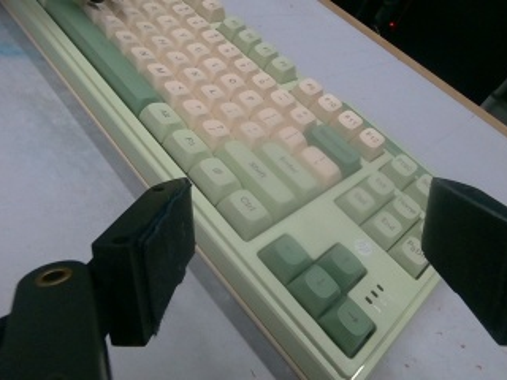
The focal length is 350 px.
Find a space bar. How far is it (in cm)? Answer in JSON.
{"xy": [133, 91], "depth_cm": 18.8}
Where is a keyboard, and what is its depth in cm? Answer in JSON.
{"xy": [206, 106], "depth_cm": 20.5}
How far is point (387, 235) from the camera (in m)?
0.177
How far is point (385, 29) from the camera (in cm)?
185.6
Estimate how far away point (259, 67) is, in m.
0.251
